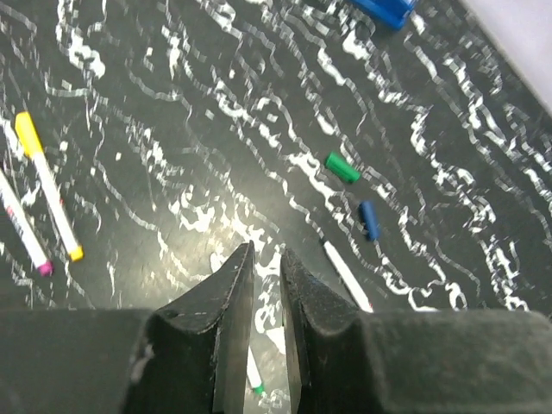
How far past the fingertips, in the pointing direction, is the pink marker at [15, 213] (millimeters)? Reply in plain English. The along-axis distance from the fingertips to the pink marker at [15, 213] works out to 95 millimeters.
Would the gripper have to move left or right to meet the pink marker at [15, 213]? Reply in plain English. From the hand's current position, the pink marker at [15, 213] is to the left.
